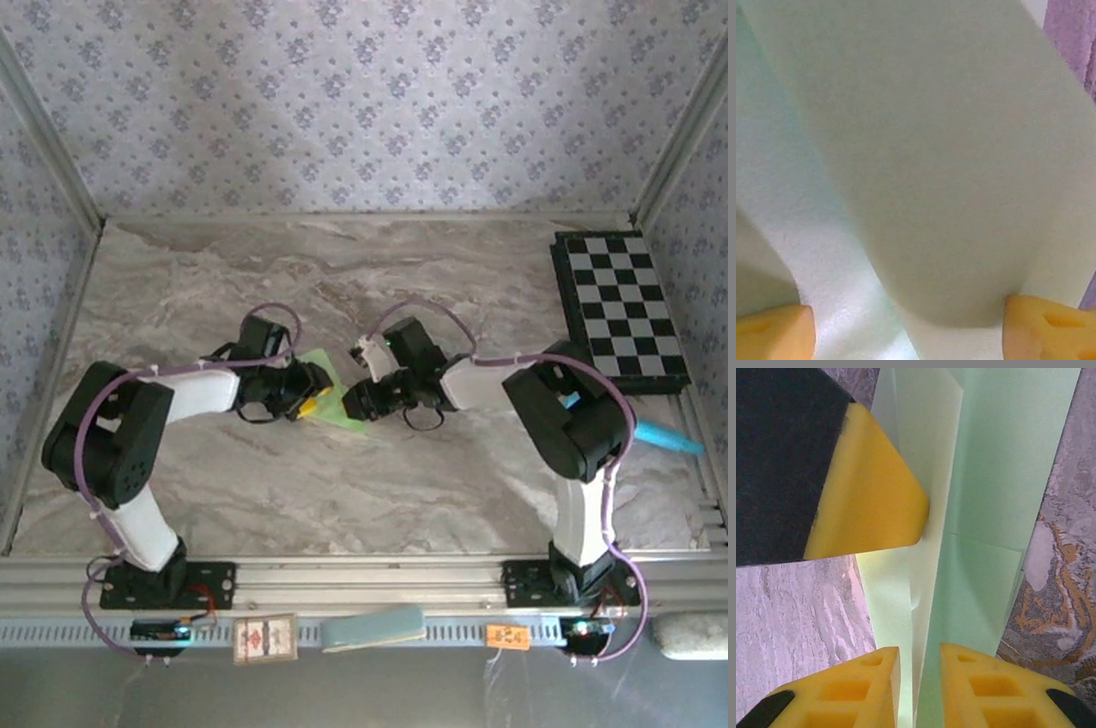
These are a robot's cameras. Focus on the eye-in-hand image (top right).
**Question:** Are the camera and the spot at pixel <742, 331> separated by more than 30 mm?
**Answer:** yep

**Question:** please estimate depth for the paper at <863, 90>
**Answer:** 75 mm

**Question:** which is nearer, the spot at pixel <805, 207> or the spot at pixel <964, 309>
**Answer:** the spot at pixel <805, 207>

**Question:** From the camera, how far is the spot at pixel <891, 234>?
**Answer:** 93 mm

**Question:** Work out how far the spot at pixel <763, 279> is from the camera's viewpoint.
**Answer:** 82 mm

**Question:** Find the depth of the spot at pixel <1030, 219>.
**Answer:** 109 mm

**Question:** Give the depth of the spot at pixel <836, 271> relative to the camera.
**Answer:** 94 mm

